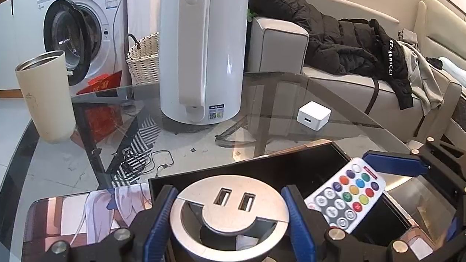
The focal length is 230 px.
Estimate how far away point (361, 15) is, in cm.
125.6
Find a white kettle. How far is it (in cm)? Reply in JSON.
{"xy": [202, 10], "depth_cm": 21.4}
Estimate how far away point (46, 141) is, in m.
0.269
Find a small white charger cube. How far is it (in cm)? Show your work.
Position in the image: (313, 114)
Opposite edges: (299, 108), (327, 122)
Apparent size = √((327 − 299)² + (122 − 108)²) = 31 px
True size ≈ 5.4 cm
Distance = focal length × true size ÷ apparent size = 230 × 5.4 ÷ 31 = 40.1 cm
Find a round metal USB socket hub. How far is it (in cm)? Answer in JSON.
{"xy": [228, 206], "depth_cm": 10.5}
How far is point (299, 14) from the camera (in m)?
0.937
